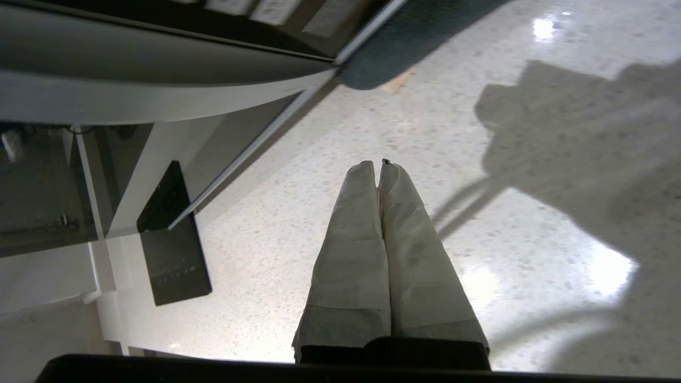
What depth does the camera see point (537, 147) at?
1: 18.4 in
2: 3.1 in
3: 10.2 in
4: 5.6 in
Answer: 4
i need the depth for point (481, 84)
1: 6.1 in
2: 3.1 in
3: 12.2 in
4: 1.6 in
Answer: 1
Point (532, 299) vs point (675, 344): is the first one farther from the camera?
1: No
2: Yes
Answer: 2
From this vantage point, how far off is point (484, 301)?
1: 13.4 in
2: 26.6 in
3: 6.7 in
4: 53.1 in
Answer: 3
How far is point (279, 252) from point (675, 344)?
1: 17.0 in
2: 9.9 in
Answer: 2
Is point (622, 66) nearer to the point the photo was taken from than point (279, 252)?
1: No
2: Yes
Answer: 2
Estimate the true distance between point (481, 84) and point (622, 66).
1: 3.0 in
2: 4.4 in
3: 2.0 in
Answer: 3
